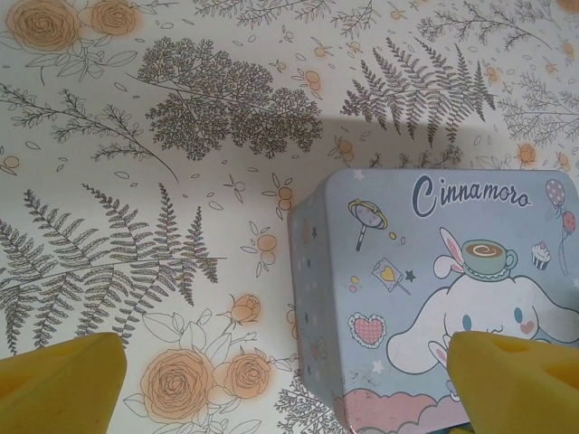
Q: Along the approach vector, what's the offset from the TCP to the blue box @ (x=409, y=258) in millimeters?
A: about 81 millimeters
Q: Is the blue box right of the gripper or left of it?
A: right
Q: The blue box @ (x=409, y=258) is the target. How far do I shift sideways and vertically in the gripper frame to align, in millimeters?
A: 56 millimeters right, 24 millimeters down
